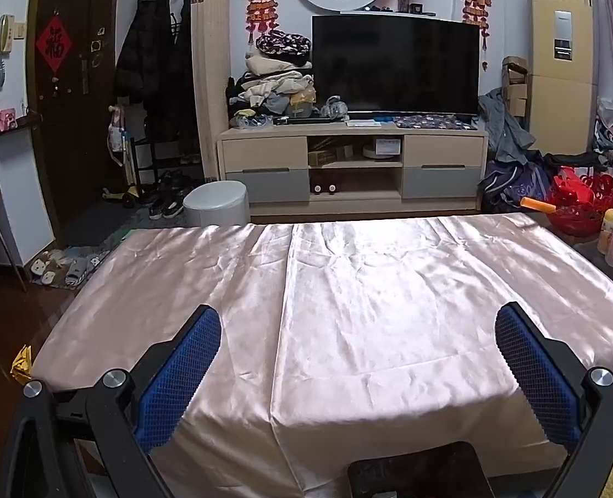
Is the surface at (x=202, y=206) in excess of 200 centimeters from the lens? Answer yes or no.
No
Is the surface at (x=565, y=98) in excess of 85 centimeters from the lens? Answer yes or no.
Yes
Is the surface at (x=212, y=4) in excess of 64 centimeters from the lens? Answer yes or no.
Yes
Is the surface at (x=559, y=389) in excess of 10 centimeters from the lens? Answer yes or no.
No
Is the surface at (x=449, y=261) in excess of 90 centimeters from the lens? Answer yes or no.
No
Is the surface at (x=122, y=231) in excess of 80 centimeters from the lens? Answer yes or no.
Yes
